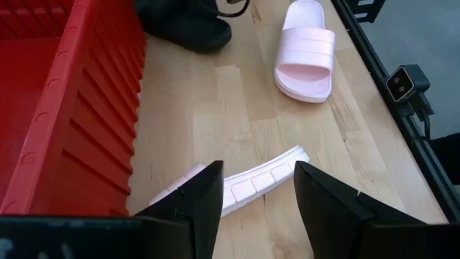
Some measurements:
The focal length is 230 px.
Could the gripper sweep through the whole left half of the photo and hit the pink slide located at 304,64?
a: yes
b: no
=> b
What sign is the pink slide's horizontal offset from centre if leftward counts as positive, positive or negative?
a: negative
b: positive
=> a
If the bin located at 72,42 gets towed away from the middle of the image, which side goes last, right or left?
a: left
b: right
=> b
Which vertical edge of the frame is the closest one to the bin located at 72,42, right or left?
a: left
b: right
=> a
